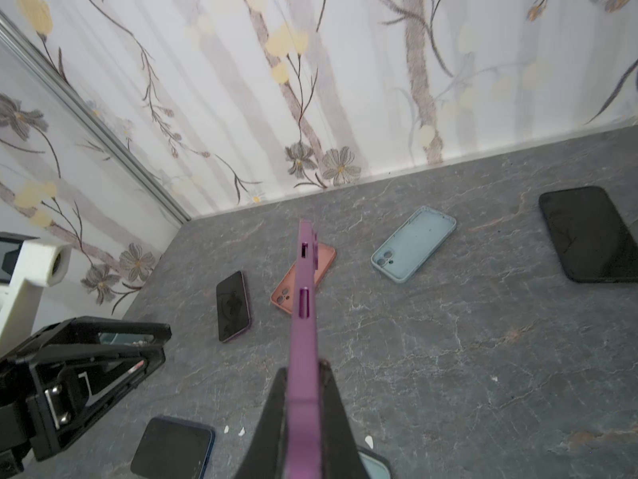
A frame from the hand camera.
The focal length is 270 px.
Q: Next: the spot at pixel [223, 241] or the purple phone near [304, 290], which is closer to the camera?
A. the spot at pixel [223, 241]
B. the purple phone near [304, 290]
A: B
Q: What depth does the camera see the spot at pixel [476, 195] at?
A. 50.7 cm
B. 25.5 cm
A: A
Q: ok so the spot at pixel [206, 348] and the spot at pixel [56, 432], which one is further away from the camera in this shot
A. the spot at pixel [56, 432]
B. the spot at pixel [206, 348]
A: B
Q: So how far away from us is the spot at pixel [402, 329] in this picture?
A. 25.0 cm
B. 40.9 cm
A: B
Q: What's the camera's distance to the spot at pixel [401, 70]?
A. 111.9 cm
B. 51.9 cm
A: B
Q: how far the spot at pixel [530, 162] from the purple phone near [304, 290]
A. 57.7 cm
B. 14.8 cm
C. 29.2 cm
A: A
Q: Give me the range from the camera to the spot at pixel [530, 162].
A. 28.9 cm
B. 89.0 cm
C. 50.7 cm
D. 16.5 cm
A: C
